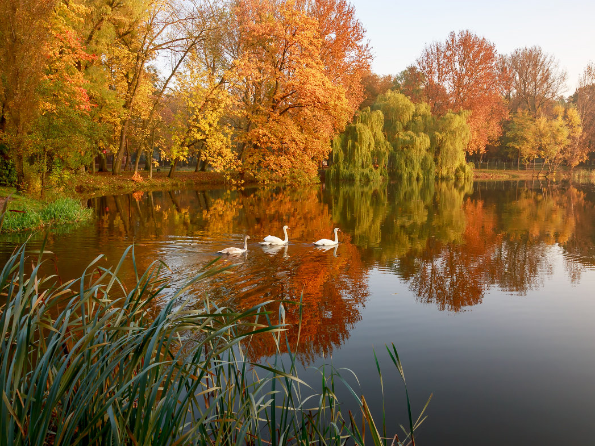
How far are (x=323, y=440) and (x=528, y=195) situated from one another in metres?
29.2

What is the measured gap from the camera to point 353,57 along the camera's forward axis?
122ft

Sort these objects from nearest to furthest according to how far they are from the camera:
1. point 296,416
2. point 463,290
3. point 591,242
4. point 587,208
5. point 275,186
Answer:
1. point 296,416
2. point 463,290
3. point 591,242
4. point 587,208
5. point 275,186

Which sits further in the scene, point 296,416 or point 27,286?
point 296,416

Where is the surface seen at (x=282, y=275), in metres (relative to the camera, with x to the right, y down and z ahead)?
(-0.30, 1.04, 8.99)

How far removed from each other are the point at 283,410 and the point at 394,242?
34.3 feet

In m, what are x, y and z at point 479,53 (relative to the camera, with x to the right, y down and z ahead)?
(18.70, -17.46, 45.87)

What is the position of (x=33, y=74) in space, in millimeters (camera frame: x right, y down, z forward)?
(-8760, -4942, 15339)

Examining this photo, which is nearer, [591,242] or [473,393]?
[473,393]

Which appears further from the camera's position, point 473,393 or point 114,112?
point 114,112

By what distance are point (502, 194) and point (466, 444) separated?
2801 centimetres

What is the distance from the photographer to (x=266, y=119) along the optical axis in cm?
3167

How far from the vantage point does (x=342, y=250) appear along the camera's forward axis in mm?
11584

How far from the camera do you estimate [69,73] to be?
20906 mm

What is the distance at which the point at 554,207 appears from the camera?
21.7 m

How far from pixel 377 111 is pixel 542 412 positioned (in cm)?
3402

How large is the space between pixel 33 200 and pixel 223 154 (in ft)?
54.6

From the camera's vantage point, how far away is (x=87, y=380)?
2246 mm

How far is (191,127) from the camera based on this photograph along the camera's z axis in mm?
31935

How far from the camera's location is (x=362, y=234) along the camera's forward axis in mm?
14085

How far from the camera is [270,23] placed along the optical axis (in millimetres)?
29955

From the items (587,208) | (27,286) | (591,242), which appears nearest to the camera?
(27,286)

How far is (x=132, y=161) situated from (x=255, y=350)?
6842 centimetres
